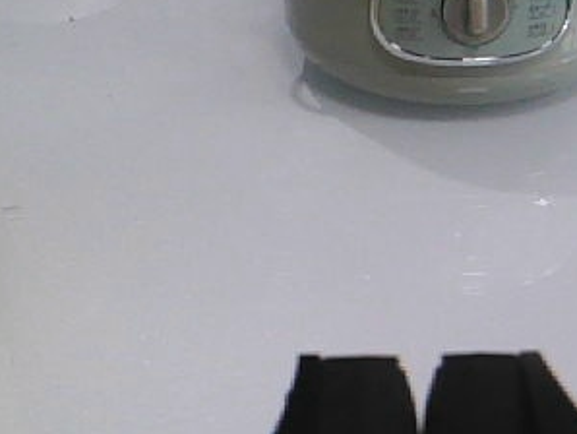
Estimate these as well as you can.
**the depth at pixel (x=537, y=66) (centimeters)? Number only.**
57.4

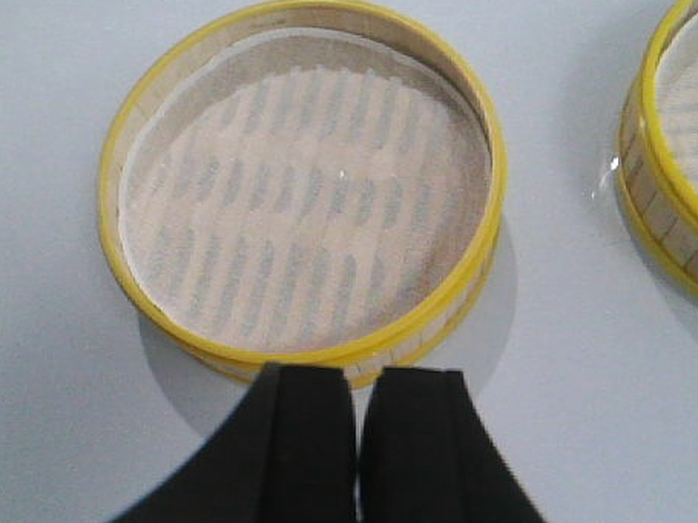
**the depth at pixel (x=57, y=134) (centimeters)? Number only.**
50.1

